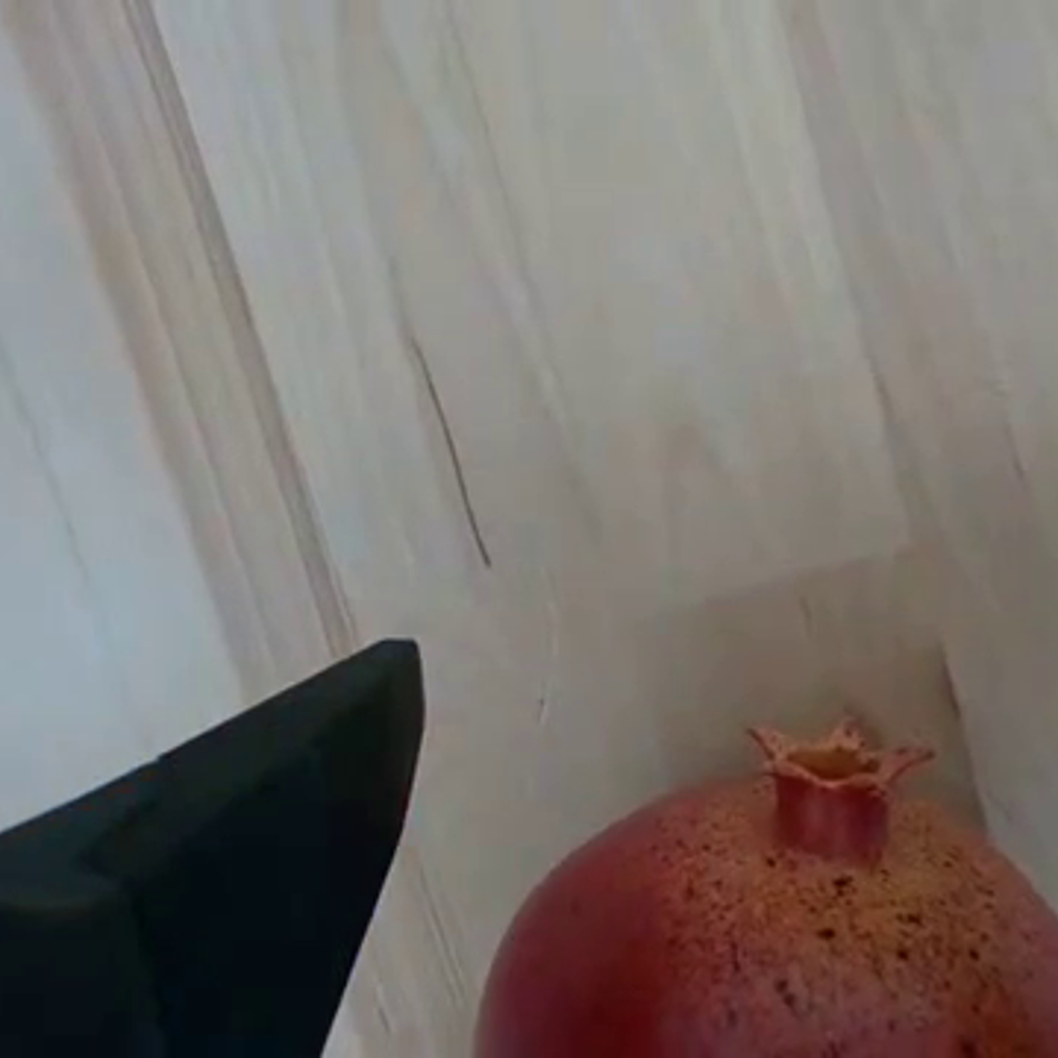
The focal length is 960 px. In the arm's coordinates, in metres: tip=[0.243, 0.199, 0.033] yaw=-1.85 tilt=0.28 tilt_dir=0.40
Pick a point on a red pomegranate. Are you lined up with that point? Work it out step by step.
Red pomegranate: at (783, 921)
Spot straight below the gripper: (774, 611)
Offset right in the image: about 0.005 m
Offset up in the image: about -0.020 m
Image right, in the arm's axes = (cos(yaw), sin(yaw)) = (cos(-1.85), sin(-1.85)) = (-0.276, -0.961)
Image up, in the arm's axes = (-sin(yaw), cos(yaw)) = (0.961, -0.276)
Move = offset right * image right + offset up * image up = 0.005 * (-0.276, -0.961) + (-0.020) * (0.961, -0.276) = (-0.021, 0.001) m
New position = tip + move = (0.243, 0.199) + (-0.021, 0.001) = (0.222, 0.200) m
Distance to move = sqrt((-0.021)^2 + 0.001^2) = 0.021 m
Lined up (within 0.02 m)? 0.021 >= 0.02, so no
